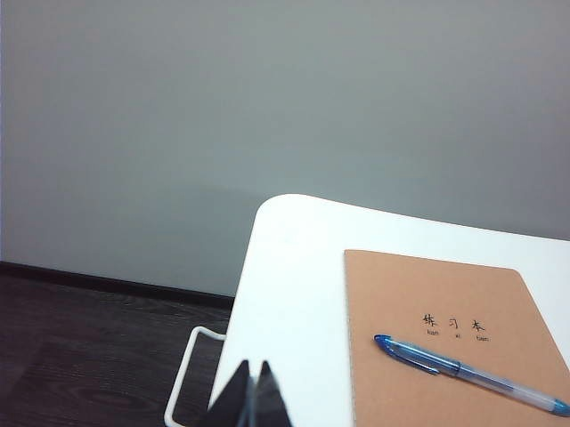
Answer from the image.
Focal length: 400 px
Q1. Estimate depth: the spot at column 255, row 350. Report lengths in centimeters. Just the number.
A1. 31.7

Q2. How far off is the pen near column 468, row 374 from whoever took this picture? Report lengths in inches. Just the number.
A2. 12.3

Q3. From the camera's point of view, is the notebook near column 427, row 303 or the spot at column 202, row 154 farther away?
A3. spot at column 202, row 154

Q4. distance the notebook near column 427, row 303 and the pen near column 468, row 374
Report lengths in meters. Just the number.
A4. 0.074

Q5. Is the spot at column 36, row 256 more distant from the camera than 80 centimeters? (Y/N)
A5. Y

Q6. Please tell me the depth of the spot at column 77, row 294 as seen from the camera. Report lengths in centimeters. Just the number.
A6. 115.5

